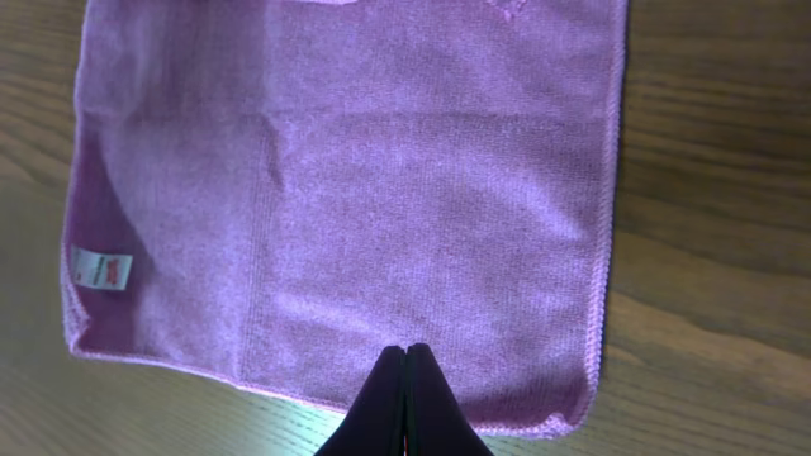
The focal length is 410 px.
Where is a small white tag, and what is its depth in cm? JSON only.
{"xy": [99, 271], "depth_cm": 24.8}
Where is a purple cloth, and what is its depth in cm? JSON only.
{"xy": [345, 162], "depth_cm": 20.3}
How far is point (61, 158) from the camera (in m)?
0.27
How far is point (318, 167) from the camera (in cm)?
20.8
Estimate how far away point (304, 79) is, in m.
0.21
